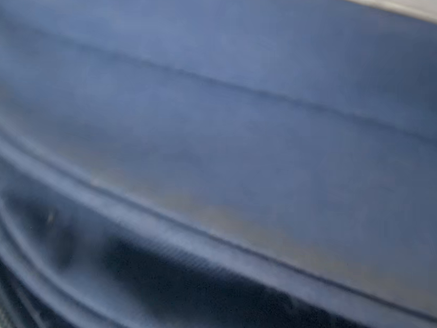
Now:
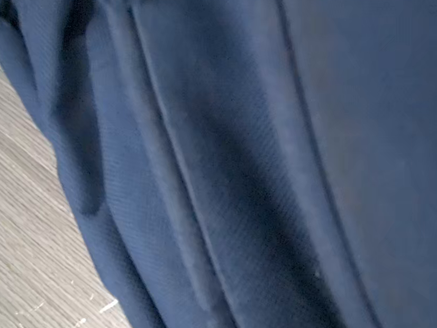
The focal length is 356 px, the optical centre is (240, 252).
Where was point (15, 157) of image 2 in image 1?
out of view
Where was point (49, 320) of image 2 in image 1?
out of view
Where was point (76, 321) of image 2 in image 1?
out of view
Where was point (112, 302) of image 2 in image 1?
out of view
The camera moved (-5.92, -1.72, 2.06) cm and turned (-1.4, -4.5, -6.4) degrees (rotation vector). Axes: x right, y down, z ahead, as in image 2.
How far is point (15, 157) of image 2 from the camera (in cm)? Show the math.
Match in image 1: out of view, so can't triangulate
Estimated depth ≈ 18.2 cm
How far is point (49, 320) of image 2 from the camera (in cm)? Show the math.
Match in image 1: out of view, so can't triangulate
Estimated depth ≈ 18.0 cm
